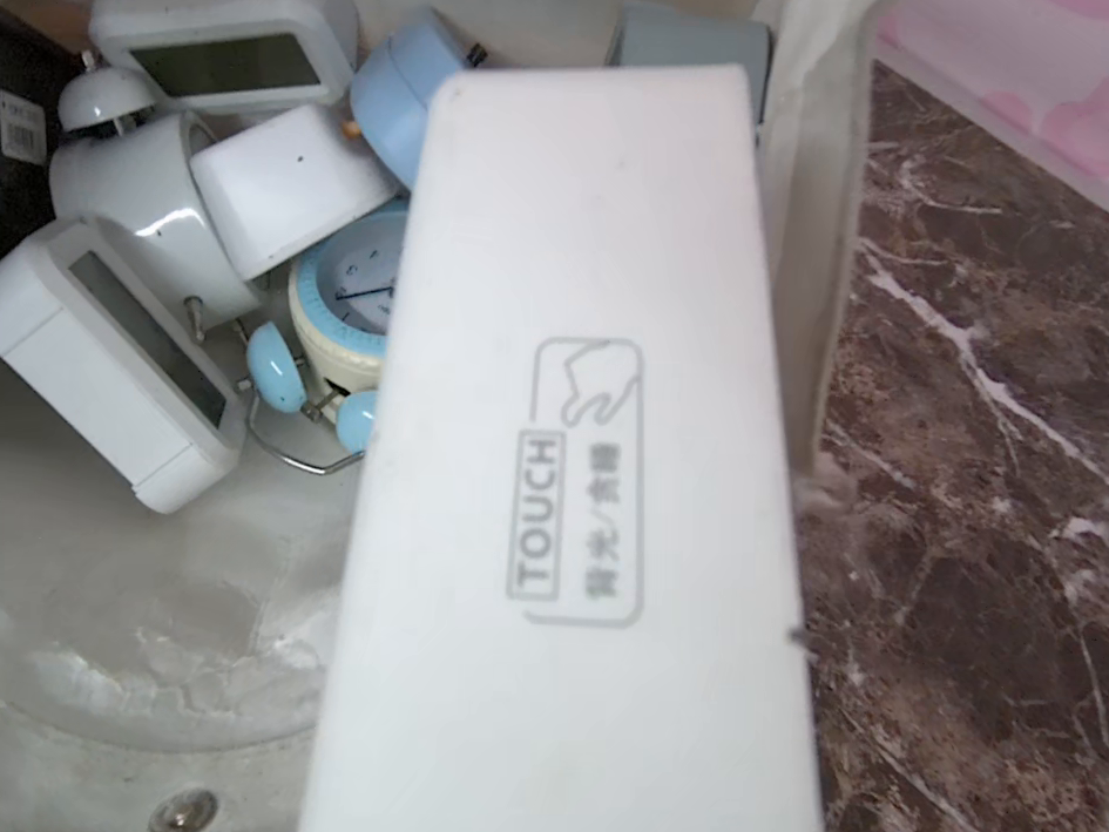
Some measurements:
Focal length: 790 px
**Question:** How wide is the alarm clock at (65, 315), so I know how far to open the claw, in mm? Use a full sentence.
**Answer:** The true width of the alarm clock at (65, 315) is 47 mm.

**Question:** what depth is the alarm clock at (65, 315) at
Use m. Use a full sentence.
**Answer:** Seen from the camera, the alarm clock at (65, 315) lies at a depth of 0.230 m.

